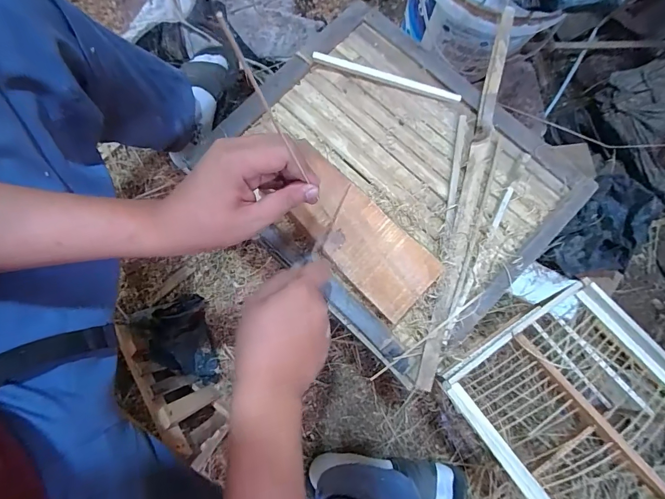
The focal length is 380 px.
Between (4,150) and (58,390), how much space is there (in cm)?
22.3

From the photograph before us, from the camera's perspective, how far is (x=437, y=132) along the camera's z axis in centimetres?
49.2

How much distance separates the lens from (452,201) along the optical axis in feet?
1.525

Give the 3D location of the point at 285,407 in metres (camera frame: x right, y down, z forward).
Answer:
(-0.037, 0.125, 0.300)

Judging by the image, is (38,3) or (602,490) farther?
(602,490)

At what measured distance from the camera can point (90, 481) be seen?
1.118ft

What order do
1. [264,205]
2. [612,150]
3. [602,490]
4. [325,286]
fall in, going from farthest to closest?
[612,150] → [602,490] → [325,286] → [264,205]

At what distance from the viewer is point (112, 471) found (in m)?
0.358

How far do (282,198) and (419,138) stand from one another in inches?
9.97

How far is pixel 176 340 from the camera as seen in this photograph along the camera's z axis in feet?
2.300

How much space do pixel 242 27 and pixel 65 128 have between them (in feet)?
2.076

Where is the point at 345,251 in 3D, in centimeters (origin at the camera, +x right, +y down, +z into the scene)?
(1.5, 0.2, 43.1)

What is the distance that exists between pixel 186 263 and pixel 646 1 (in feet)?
4.120

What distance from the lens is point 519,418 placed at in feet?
2.289

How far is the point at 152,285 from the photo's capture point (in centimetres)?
76.9

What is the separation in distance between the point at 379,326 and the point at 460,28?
564mm

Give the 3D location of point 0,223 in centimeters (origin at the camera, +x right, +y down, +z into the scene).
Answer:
(-24.0, -1.9, 27.8)

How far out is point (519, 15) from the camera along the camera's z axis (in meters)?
0.585

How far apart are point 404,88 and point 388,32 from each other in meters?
0.087

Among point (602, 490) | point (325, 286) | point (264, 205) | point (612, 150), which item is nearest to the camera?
point (264, 205)

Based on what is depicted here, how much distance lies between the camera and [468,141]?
1.568 ft

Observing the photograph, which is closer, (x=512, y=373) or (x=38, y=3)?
(x=38, y=3)

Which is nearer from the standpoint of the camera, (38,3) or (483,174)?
(38,3)
